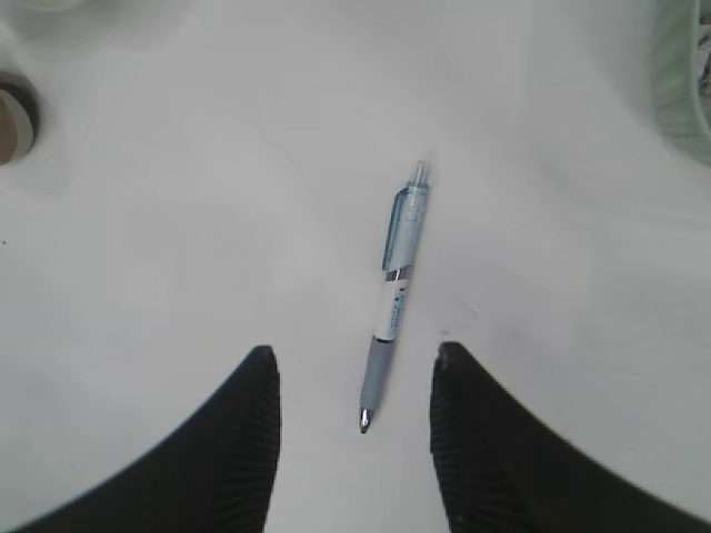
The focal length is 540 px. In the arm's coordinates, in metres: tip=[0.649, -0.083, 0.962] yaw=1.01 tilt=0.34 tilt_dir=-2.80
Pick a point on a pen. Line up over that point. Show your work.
Pen: pixel (411, 200)
Going straight down, the gripper lands at: (432, 224)
Offset right in the picture ≈ -0.011 m
Offset up in the picture ≈ 0.013 m
Picture right, in the arm's axes = (cos(yaw), sin(yaw)) = (cos(1.01), sin(1.01)) = (0.532, 0.847)
Picture up, in the arm's axes = (-sin(yaw), cos(yaw)) = (-0.847, 0.532)
Move = offset right × picture right + offset up × picture up = -0.011 × (0.532, 0.847) + 0.013 × (-0.847, 0.532) = (-0.017, -0.002) m
New position = tip + move = (0.649, -0.083) + (-0.017, -0.002) = (0.632, -0.085) m
Distance to move = √((-0.017)² + (-0.002)²) = 0.017 m
Lined up to begin with (within 0.02 m)? 0.017 < 0.02, so yes
